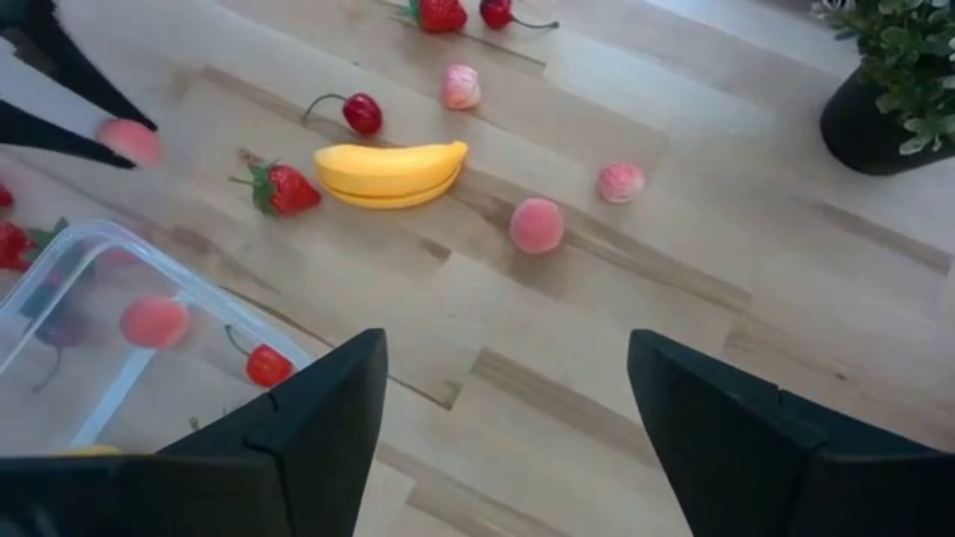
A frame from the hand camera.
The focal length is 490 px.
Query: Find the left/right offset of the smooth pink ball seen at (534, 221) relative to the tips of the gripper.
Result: right by 0.9 in
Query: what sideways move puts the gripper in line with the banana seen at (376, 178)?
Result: left by 2.7 in
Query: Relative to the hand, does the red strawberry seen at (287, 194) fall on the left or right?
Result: left
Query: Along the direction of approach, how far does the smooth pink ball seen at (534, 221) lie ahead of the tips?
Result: 7.1 in
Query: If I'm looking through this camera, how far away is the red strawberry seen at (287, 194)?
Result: 11.5 in
